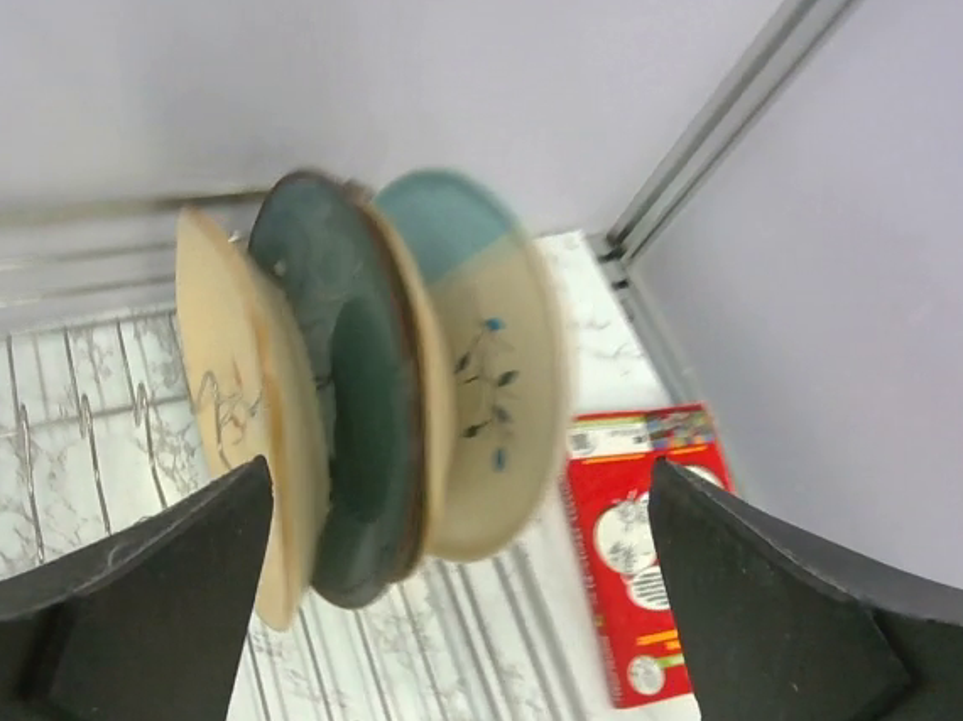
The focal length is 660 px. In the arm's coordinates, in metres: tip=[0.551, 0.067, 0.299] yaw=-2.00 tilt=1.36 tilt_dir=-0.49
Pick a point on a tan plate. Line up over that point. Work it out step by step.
Tan plate: at (262, 392)
Where the gripper would land: (357, 606)
Error right in the image ~ -0.050 m
Error up in the image ~ 0.062 m
Image right, in the arm's axes = (cos(yaw), sin(yaw)) = (cos(-2.00), sin(-2.00)) = (-0.416, -0.909)
Image up, in the arm's axes = (-sin(yaw), cos(yaw)) = (0.909, -0.416)
Move = error right * image right + error up * image up = -0.050 * (-0.416, -0.909) + 0.062 * (0.909, -0.416) = (0.077, 0.020) m
Target = tip + move = (0.551, 0.067) + (0.077, 0.020) = (0.628, 0.087) m
Distance to move = sqrt(0.077**2 + 0.020**2) = 0.080 m
Lined up before the move (within 0.02 m)? 0.080 >= 0.02, so no
